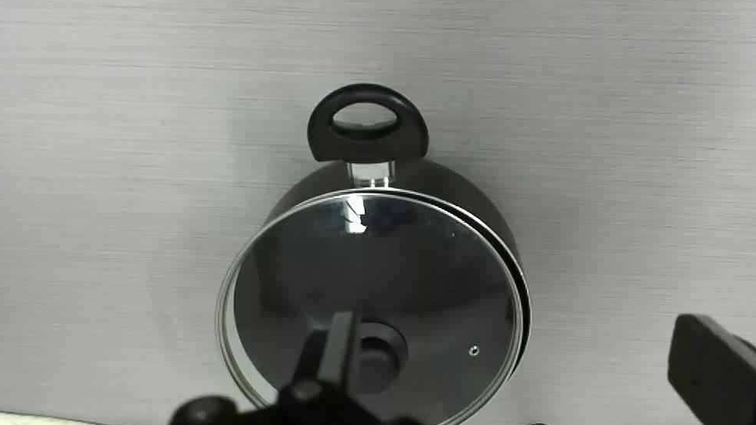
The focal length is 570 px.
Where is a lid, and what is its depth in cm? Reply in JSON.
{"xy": [369, 253], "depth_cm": 42.9}
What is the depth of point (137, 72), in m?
0.475
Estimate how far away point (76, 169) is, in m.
0.526
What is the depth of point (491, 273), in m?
0.426
